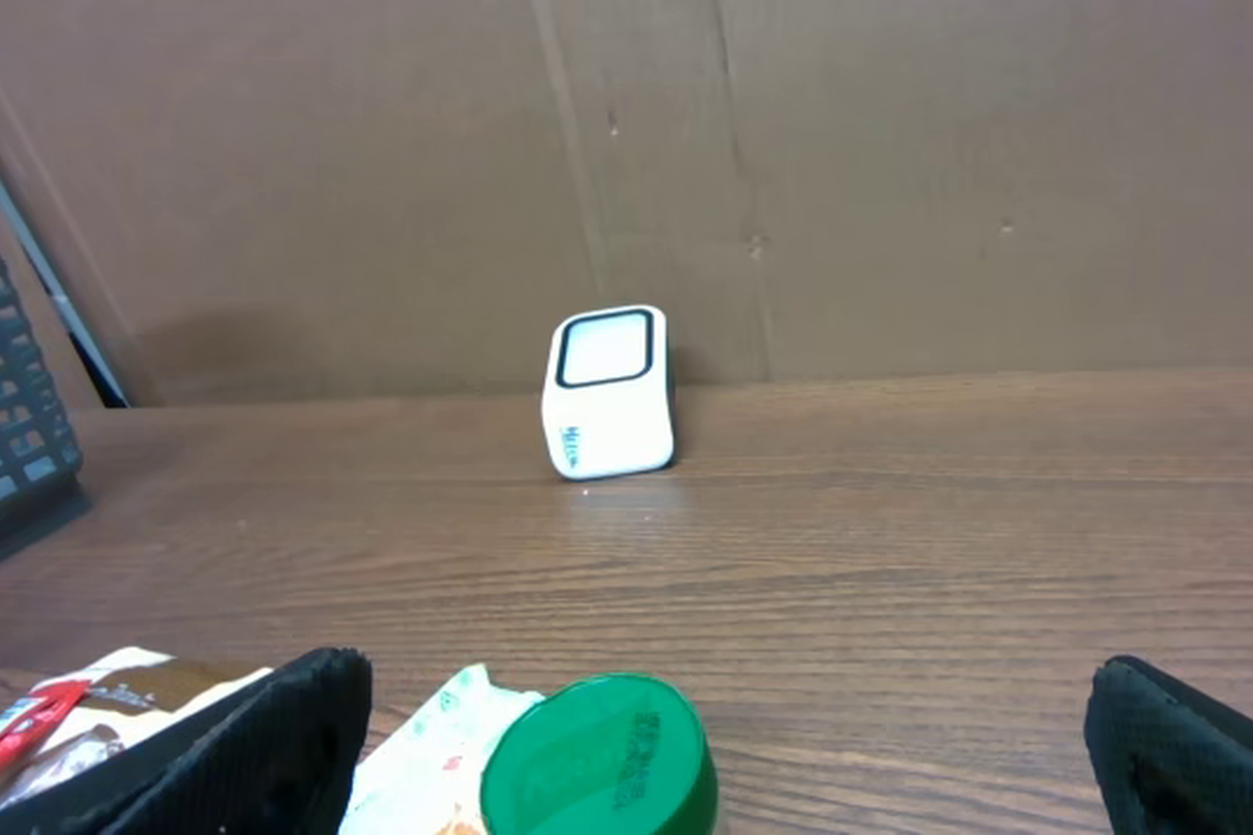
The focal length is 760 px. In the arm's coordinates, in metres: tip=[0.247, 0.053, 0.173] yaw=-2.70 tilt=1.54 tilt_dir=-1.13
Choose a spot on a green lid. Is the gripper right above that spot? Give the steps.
Green lid: pixel (602, 761)
Spot straight below the gripper: below the image
Error right in the image ≈ -0.053 m
Error up in the image ≈ 0.078 m
Image right, in the arm's axes = (cos(yaw), sin(yaw)) = (cos(-2.70), sin(-2.70)) = (-0.904, -0.427)
Image up, in the arm's axes = (-sin(yaw), cos(yaw)) = (0.427, -0.904)
Move = error right × image right + error up × image up = -0.053 × (-0.904, -0.427) + 0.078 × (0.427, -0.904) = (0.081, -0.048) m
Target = tip + move = (0.247, 0.053) + (0.081, -0.048) = (0.328, 0.005) m
Distance to move = √(0.081² + (-0.048)²) = 0.094 m
Lined up (within 0.02 m)? 0.094 ≥ 0.02, so no
